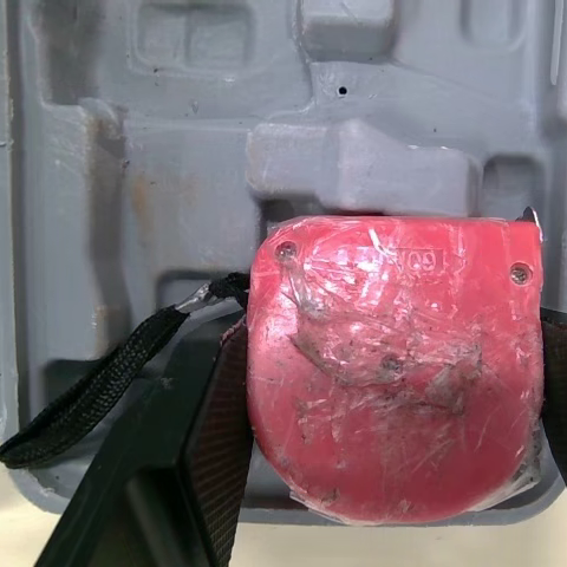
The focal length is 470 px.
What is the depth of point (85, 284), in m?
0.10
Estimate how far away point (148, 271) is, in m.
0.10
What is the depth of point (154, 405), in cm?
6.5
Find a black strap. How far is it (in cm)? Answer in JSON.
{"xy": [78, 410], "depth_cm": 9.5}
